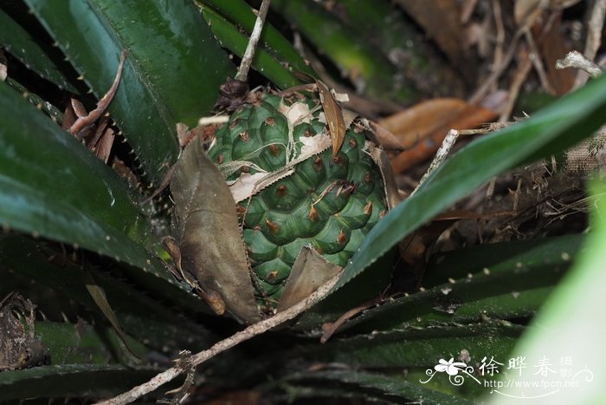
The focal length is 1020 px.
Do you know how wide the dry brown leaf at column 210, row 232 is, in cm?
=> 2.9
What's the depth of the dry brown leaf at column 210, row 232 in this frame, in cm?
=> 47.5
